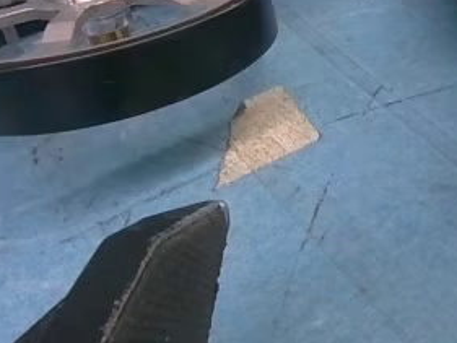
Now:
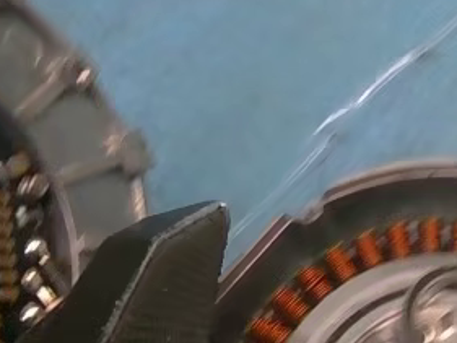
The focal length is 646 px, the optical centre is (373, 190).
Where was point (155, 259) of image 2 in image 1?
on the gripper
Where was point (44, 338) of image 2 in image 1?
on the gripper
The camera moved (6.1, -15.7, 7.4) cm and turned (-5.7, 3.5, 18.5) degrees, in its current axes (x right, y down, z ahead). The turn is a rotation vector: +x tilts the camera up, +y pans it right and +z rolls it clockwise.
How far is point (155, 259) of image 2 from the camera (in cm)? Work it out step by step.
In image 1: it moves with the camera, so can't triangulate
Depth by eye ≈ 7.6 cm
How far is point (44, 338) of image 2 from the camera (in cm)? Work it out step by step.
In image 1: it moves with the camera, so can't triangulate
Depth by eye ≈ 6.4 cm
